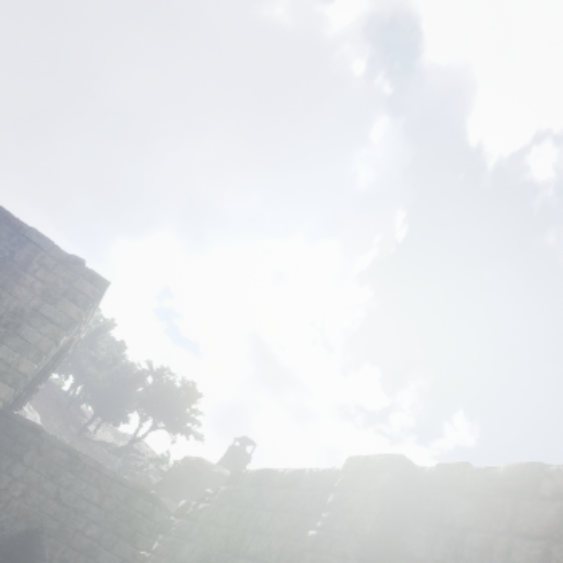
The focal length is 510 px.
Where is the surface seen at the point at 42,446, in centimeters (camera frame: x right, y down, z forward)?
(-694, 500, 1564)

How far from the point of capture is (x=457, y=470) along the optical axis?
22.1 feet

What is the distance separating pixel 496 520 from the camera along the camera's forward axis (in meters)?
5.73

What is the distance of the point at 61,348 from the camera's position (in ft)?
58.9

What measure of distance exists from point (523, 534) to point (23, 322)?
573 inches

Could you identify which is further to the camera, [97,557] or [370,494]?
[97,557]

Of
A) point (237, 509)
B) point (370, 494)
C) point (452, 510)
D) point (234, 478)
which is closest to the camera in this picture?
point (452, 510)

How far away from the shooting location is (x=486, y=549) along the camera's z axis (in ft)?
18.2

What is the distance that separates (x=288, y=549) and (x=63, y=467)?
32.0ft

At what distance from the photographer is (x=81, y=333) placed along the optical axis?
20.2 metres

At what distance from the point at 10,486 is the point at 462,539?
1359cm

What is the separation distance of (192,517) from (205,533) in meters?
1.13

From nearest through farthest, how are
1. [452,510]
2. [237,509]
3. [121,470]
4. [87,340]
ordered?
[452,510], [237,509], [121,470], [87,340]

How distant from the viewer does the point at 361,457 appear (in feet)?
26.7

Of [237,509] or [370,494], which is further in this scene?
[237,509]

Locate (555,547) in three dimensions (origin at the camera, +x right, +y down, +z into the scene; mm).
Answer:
(2941, 2867, 4929)

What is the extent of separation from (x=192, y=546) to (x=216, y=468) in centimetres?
2728

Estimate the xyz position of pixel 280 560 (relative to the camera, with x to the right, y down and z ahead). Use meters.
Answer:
(0.01, 4.83, 8.40)

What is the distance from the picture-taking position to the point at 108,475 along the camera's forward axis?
16.0 metres

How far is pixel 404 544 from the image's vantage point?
6.57 meters

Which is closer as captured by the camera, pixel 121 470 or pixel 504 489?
pixel 504 489

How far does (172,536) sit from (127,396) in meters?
56.5

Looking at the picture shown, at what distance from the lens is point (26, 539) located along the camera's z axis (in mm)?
17177
